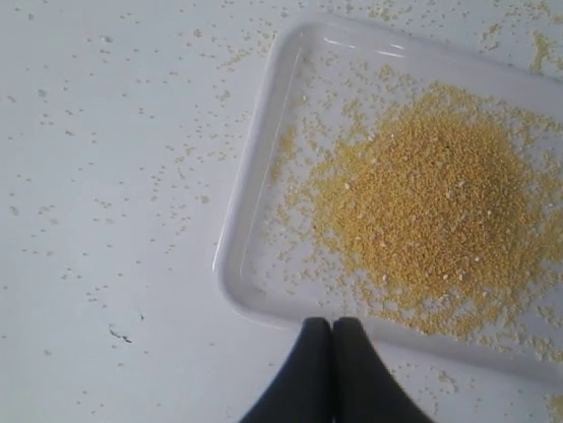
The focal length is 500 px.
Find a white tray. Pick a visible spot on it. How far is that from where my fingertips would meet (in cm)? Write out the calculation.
Where the fingertips would meet: pixel (330, 354), depth ≈ 12.0 cm
White tray: pixel (308, 81), depth ≈ 31.5 cm
Forward = object depth − fingertip depth = 31.5 − 12.0 = 19.5 cm
Right of the fingertips ≈ -1.1 cm
Down from the fingertips ≈ -12.0 cm
Straight-line distance = √(forward² + right² + down²) = √(19.5² + (-1.1)² + (-12.0)²) = 22.9 cm
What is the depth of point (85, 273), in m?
0.303
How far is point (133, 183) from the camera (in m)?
0.306
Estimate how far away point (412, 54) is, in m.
0.319
